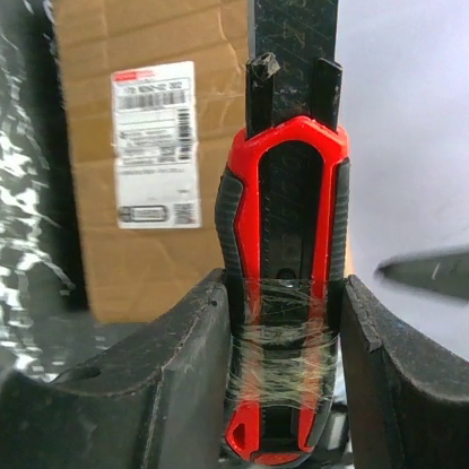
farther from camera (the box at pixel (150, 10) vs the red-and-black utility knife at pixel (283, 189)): the box
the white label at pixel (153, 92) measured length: 12.5 cm
